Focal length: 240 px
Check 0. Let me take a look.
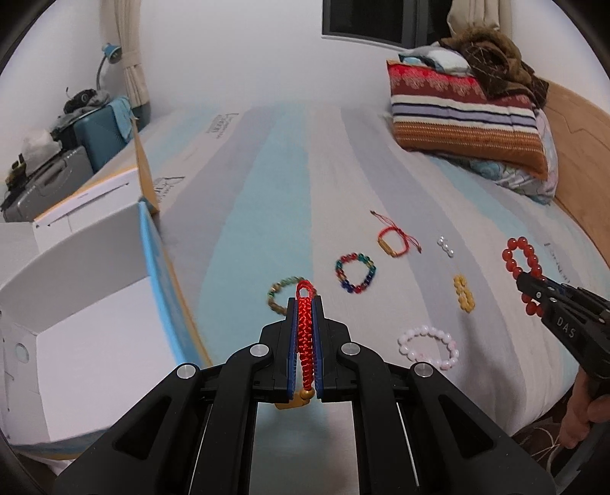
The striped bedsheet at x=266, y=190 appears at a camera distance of 47.9cm.
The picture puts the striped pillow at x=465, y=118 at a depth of 59.0cm.
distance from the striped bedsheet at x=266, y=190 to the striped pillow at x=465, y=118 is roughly 75.2cm
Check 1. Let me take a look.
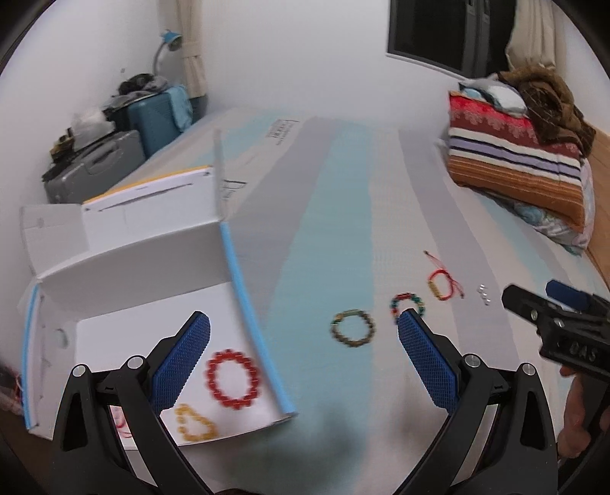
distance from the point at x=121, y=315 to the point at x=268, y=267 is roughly 26.6cm
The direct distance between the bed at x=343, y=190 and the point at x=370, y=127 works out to 62.1cm.
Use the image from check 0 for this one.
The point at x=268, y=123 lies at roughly 85.0cm from the camera.
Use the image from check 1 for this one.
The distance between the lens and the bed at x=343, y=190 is 59.5cm.
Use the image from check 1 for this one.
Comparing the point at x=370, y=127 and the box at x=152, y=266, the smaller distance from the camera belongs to the box at x=152, y=266.
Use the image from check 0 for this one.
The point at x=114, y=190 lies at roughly 36.3cm from the camera.
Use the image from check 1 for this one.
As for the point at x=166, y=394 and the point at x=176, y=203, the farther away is the point at x=176, y=203.
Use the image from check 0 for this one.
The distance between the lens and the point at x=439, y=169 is 65.4cm.
